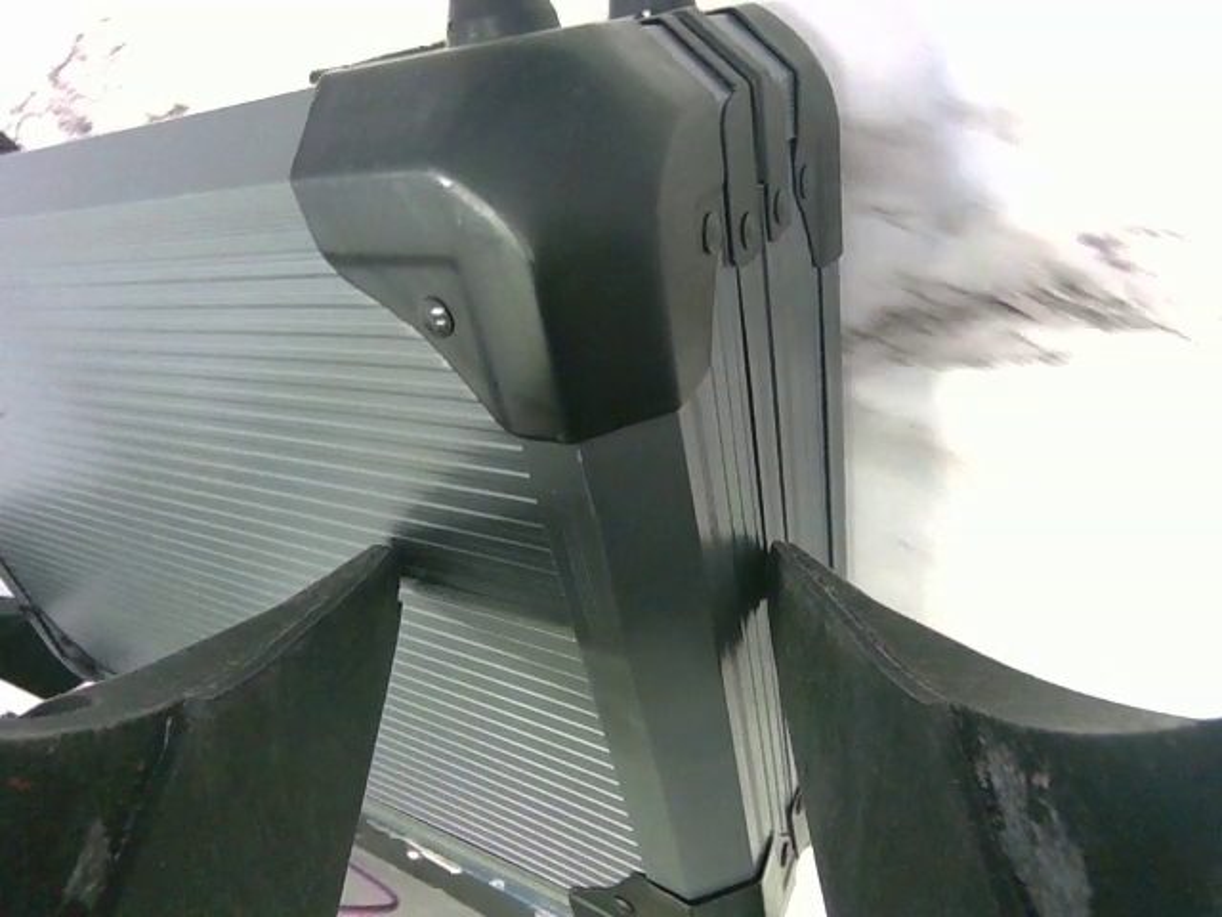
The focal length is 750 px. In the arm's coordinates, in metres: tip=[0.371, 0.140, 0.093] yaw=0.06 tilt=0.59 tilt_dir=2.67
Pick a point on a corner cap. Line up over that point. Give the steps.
Corner cap: at (518, 230)
Where the gripper would land: (587, 562)
Gap right in the image ≈ 0.009 m (measured in the arm's xy plane; from this camera angle, the point appears left of the landing spot)
Gap up in the image ≈ 0.073 m
Image right, in the arm's axes = (cos(yaw), sin(yaw)) = (cos(0.06), sin(0.06)) = (0.998, 0.060)
Image up, in the arm's axes = (-sin(yaw), cos(yaw)) = (-0.060, 0.998)
Move = gap right × image right + gap up × image up = 0.009 × (0.998, 0.060) + 0.073 × (-0.060, 0.998) = (0.005, 0.073) m
Goal = tip + move = (0.371, 0.140) + (0.005, 0.073) = (0.376, 0.213) m
Length of the move = √(0.005² + 0.073²) = 0.073 m
Lined up before the move (within 0.02 m)? 0.073 ≥ 0.02, so no
